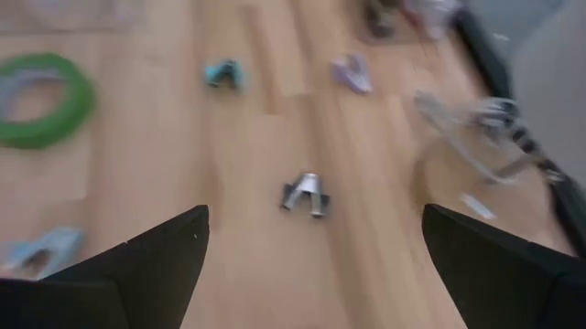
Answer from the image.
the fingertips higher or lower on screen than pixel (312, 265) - higher
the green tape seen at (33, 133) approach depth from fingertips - 22 centimetres
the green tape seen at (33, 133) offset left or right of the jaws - left 29 centimetres
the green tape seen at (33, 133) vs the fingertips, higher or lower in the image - higher
